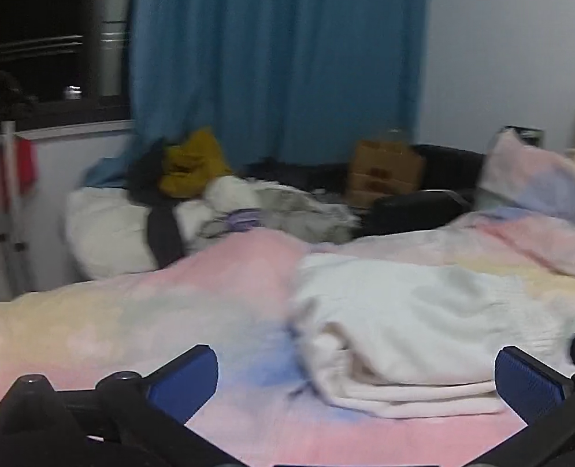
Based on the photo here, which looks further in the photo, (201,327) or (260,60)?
(260,60)

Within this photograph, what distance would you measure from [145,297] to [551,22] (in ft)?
5.869

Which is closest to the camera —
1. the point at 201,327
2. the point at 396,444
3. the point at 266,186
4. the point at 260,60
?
the point at 396,444

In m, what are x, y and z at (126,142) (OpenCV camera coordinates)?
(-0.676, -0.374, 1.686)

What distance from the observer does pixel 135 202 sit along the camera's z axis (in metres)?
1.417

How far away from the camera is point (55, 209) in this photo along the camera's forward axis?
1.615 m

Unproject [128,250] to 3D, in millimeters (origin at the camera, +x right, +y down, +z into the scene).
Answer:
(-469, 46, 1205)

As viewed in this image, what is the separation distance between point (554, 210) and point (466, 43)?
1199 millimetres

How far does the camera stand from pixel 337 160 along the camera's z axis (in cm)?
211.8

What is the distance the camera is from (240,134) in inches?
73.49

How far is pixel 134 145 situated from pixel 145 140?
50 millimetres

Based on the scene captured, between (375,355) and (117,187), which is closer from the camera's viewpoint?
(375,355)

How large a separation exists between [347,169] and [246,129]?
54.1 centimetres

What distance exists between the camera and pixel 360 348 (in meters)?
0.469

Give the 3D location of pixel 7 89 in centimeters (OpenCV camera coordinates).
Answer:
(-92.1, -45.8, 112.3)

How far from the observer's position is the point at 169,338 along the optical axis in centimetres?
59.9

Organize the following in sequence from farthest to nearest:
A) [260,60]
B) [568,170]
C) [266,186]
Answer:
[260,60] > [266,186] > [568,170]

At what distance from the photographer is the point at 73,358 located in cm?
54.4

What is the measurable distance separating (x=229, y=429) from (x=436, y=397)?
0.792 feet

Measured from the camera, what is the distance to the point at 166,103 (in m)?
1.627

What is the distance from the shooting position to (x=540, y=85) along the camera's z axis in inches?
59.93

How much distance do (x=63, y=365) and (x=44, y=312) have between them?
0.526ft
